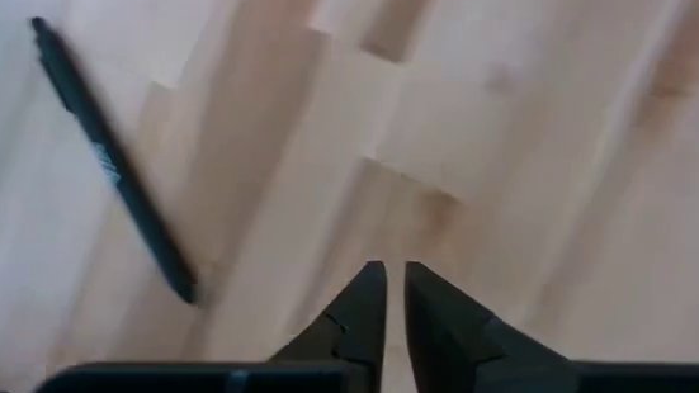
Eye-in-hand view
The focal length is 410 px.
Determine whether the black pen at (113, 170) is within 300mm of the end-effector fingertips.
Yes.
